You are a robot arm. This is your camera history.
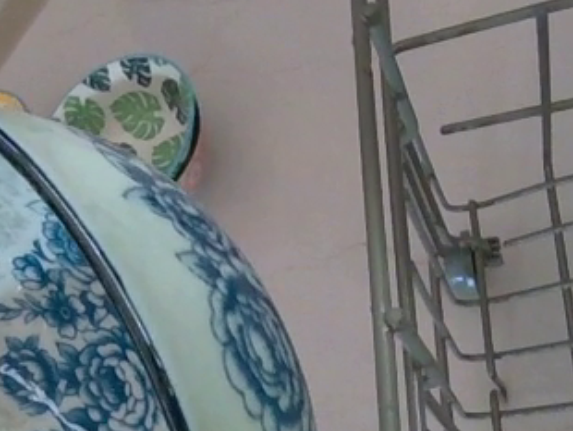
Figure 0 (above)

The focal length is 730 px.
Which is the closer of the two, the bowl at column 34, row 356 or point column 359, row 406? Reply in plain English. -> Checking the bowl at column 34, row 356 against point column 359, row 406, the one with less depth is the bowl at column 34, row 356.
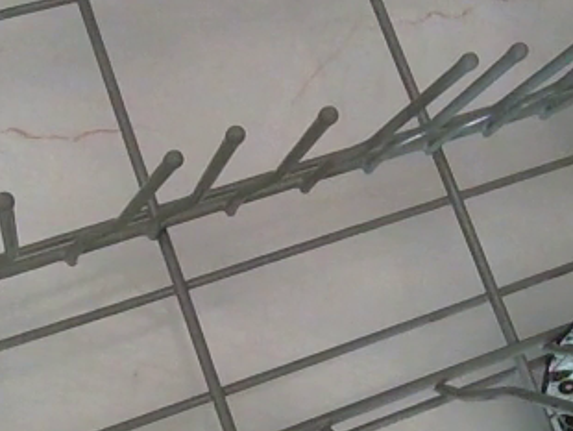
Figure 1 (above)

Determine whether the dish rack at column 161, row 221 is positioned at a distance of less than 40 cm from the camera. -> Yes
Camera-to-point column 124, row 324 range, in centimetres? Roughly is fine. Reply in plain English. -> Along the camera's viewing axis, point column 124, row 324 is 28 cm out.
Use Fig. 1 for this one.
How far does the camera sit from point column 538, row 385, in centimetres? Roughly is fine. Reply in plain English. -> Along the camera's viewing axis, point column 538, row 385 is 27 cm out.
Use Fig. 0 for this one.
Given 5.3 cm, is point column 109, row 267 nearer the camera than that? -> No
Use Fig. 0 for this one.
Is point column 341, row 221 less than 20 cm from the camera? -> No
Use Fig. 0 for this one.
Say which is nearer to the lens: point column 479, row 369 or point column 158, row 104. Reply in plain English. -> Out of point column 479, row 369 and point column 158, row 104, closest to the camera is point column 479, row 369.
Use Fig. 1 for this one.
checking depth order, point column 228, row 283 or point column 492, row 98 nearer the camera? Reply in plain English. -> Between point column 228, row 283 and point column 492, row 98, the one closer to the camera is point column 228, row 283.
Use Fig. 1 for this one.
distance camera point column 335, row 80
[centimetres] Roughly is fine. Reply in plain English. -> From the lens, point column 335, row 80 is about 32 cm away.
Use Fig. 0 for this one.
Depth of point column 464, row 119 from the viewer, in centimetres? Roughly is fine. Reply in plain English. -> Point column 464, row 119 lies at roughly 46 cm from the camera.
